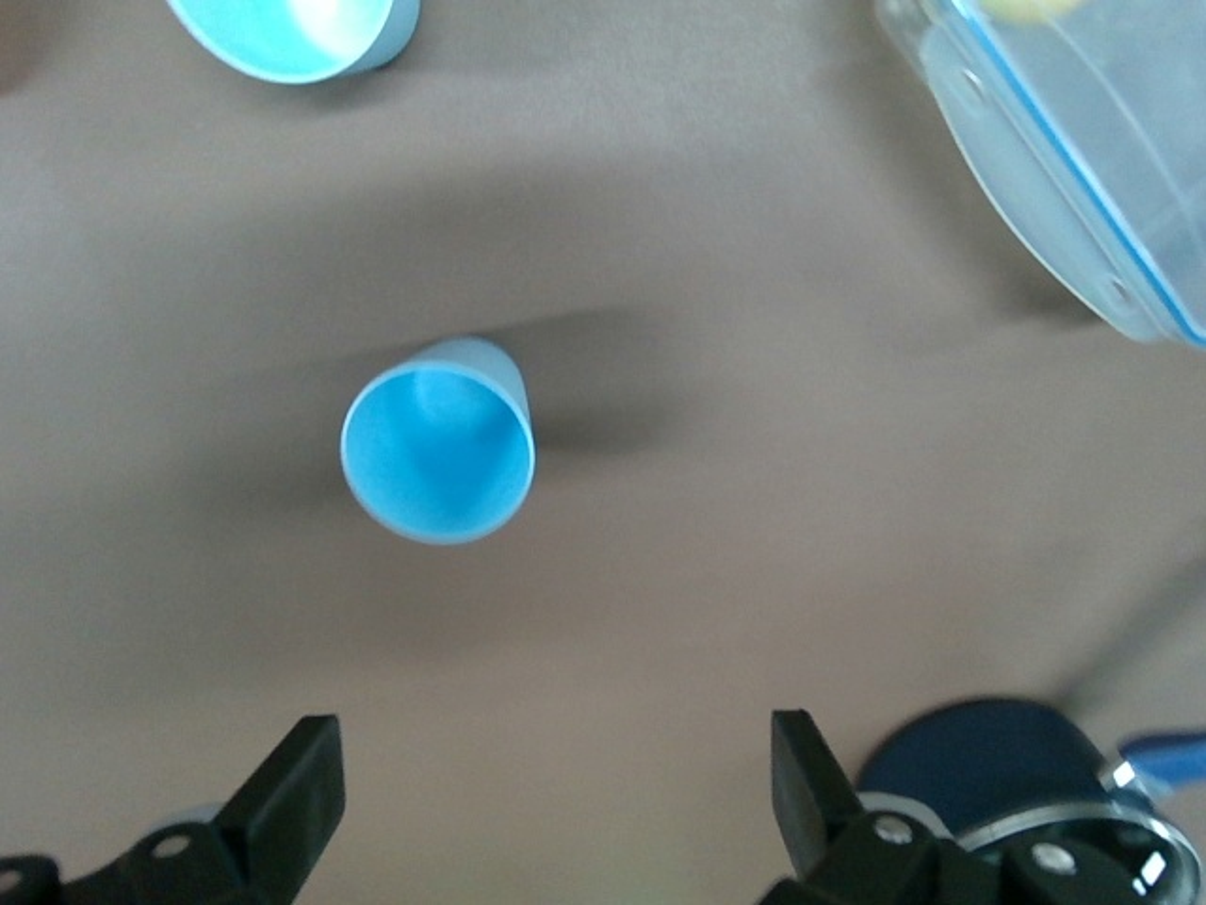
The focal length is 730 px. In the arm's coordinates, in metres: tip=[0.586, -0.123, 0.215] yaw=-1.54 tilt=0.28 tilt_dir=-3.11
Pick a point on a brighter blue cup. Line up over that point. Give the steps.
Brighter blue cup: pixel (438, 451)
Spot straight below the gripper: (579, 402)
Gap right in the picture ≈ -0.071 m
Gap up in the picture ≈ -0.019 m
Picture right, in the arm's axes = (cos(yaw), sin(yaw)) = (cos(-1.54), sin(-1.54)) = (0.031, -1.000)
Picture up, in the arm's axes = (-sin(yaw), cos(yaw)) = (1.000, 0.031)
Move = gap right × picture right + gap up × picture up = -0.071 × (0.031, -1.000) + (-0.019) × (1.000, 0.031) = (-0.021, 0.070) m
New position = tip + move = (0.586, -0.123) + (-0.021, 0.070) = (0.565, -0.053) m
Length of the move = √((-0.021)² + 0.070²) = 0.073 m
Lined up before moving (within 0.02 m)? 0.073 ≥ 0.02, so no
